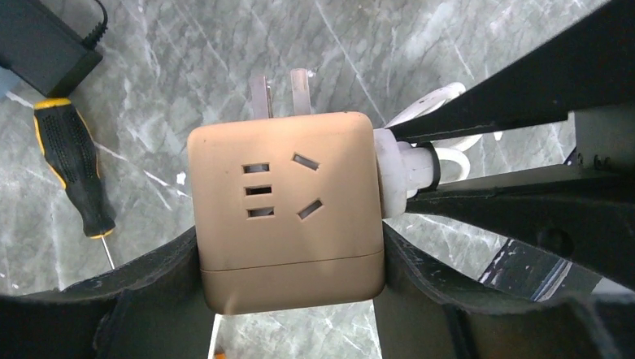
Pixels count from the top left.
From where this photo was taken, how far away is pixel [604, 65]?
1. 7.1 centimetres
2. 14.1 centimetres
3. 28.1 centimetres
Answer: 1
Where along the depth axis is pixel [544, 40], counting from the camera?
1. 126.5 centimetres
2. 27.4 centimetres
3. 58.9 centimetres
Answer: 2
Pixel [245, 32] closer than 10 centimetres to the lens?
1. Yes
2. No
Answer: 2
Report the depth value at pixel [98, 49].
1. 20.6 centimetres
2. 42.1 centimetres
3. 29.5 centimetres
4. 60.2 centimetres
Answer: 1
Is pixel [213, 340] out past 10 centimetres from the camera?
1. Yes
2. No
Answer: 1
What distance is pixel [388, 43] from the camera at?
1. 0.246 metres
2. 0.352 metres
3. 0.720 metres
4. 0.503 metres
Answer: 1
